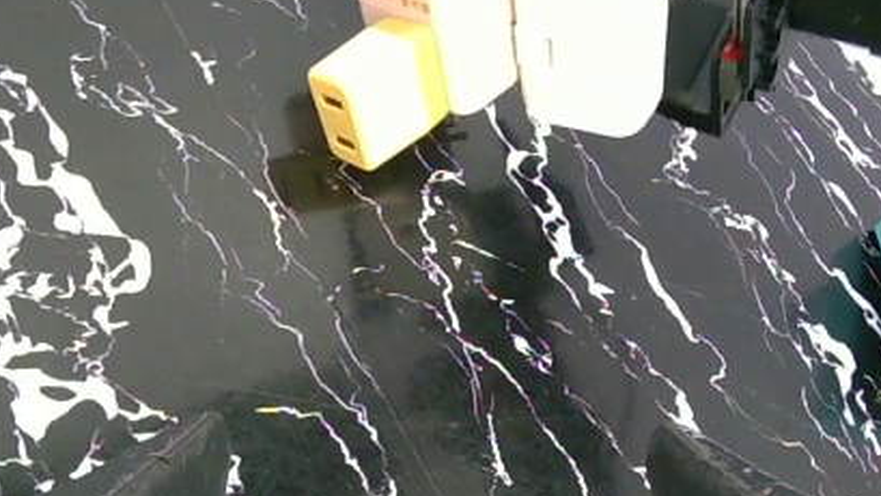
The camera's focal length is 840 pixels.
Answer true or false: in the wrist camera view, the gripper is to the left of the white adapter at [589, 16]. True
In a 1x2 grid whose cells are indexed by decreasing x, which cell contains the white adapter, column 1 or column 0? Column 0
